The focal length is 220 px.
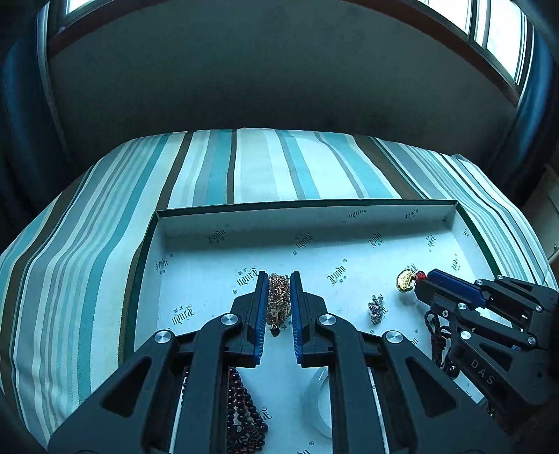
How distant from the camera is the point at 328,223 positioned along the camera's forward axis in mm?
191

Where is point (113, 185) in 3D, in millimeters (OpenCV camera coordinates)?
(-250, -61, 250)

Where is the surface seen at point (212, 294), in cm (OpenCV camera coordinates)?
(-5.1, 5.2, 15.2)

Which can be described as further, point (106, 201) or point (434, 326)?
point (106, 201)

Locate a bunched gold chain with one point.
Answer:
[277,297]

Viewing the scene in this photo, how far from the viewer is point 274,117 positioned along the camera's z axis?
0.525 m

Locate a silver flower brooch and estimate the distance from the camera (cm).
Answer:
(376,308), 14.3 cm

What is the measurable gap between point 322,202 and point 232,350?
13.9cm

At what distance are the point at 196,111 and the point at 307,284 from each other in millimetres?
533

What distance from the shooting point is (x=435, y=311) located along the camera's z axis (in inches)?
4.66

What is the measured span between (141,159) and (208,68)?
309 mm

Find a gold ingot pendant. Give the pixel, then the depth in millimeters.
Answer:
(405, 280), 153 millimeters

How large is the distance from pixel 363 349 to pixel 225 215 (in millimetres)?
138

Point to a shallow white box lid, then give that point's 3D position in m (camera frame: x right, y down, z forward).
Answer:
(224, 265), at (-0.045, 0.032, 0.168)

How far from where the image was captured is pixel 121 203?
0.750 feet

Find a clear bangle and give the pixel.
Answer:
(320, 401)

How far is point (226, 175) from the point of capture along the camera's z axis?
0.253 m

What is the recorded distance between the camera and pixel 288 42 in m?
0.386

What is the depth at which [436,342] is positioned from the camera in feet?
0.397

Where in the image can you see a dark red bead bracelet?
[240,412]

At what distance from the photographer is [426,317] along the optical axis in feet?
0.463

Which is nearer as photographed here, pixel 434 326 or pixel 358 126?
pixel 434 326

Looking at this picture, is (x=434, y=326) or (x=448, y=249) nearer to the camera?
(x=434, y=326)
